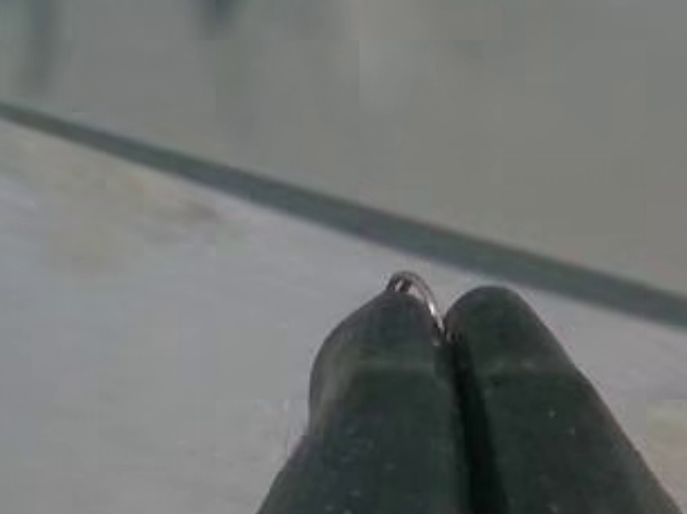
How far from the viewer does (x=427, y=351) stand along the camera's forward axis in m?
0.080

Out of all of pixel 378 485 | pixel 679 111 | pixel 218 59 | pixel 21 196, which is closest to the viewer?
pixel 378 485

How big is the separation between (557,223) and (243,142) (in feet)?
0.296

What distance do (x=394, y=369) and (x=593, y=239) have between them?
0.164 metres

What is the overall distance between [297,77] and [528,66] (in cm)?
6.2

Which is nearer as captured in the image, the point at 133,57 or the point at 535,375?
the point at 535,375

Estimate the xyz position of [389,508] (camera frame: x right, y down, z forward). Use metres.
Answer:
(0.003, 0.017, 0.062)

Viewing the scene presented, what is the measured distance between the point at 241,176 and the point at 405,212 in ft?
0.164

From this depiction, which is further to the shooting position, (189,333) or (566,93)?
(189,333)

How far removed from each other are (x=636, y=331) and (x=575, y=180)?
0.141ft

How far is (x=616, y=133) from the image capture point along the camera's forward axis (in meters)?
0.218

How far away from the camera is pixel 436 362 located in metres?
0.079

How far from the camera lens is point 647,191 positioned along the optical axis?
8.64 inches

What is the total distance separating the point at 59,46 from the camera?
0.888 feet

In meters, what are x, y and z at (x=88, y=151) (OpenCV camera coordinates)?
(-0.078, -0.032, 0.281)

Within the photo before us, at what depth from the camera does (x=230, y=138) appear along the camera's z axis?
25.9 centimetres

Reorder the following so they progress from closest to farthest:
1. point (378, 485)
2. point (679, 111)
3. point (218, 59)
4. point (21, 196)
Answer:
point (378, 485) → point (679, 111) → point (218, 59) → point (21, 196)

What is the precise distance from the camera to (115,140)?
0.904 feet

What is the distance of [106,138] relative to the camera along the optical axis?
0.276 m

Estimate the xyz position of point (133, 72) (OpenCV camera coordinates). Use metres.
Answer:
(-0.060, -0.053, 0.264)

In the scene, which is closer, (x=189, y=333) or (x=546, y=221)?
(x=546, y=221)

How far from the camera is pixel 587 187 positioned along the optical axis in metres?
0.225

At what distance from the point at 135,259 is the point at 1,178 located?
54mm
